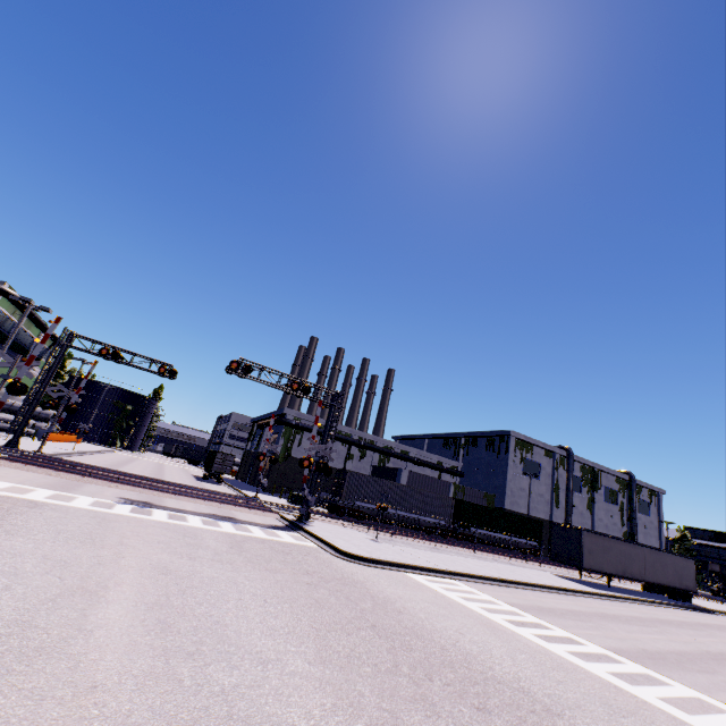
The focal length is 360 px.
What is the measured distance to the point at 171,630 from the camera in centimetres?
579

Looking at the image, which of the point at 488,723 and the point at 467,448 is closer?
the point at 488,723

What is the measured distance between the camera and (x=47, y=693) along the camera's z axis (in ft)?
12.5

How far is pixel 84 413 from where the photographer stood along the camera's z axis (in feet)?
244

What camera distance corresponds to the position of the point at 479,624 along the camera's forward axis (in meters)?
10.3

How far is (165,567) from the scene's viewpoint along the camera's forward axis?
870 centimetres

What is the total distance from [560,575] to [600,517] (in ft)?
133

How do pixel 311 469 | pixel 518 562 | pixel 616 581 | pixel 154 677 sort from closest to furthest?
pixel 154 677, pixel 311 469, pixel 518 562, pixel 616 581

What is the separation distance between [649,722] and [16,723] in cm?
958

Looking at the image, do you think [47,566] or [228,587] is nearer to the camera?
[47,566]

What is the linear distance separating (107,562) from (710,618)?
37.4m

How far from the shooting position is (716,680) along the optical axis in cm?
1038

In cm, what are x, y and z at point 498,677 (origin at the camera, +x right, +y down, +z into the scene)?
(260, 604, 696)

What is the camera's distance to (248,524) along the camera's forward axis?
18.3 m

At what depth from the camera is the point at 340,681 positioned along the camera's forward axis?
547cm

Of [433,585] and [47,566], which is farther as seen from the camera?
[433,585]

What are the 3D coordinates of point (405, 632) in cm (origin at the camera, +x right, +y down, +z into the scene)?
(96, 611, 823)

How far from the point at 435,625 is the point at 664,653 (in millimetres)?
9056

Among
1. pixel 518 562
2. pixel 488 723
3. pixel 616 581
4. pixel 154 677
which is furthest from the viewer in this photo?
pixel 616 581

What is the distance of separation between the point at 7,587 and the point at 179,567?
11.8 ft

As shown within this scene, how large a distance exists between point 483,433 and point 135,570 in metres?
54.4

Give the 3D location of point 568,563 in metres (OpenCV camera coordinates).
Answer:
(15.41, 14.99, 27.17)

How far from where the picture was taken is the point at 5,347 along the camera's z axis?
2527 centimetres
